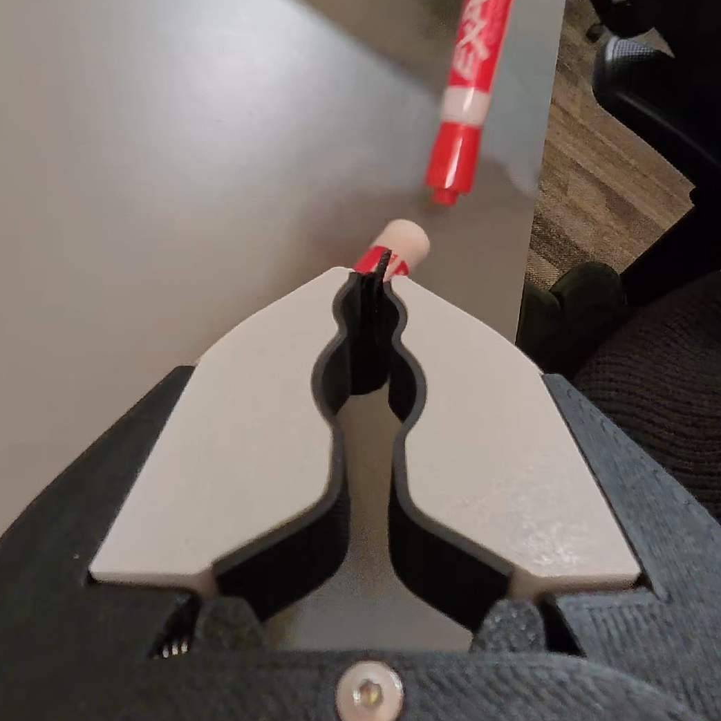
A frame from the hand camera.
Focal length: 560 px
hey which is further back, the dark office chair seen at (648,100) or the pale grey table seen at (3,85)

the dark office chair

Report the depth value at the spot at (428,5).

about 32.6 centimeters

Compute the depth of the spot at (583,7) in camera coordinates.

about 225.1 centimeters

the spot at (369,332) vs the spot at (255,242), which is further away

the spot at (255,242)

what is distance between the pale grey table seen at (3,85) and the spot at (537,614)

about 21.6 centimeters

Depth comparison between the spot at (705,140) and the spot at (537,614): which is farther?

the spot at (705,140)

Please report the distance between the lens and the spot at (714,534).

about 6.9 centimeters

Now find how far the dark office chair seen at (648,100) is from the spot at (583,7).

about 247.1 centimeters

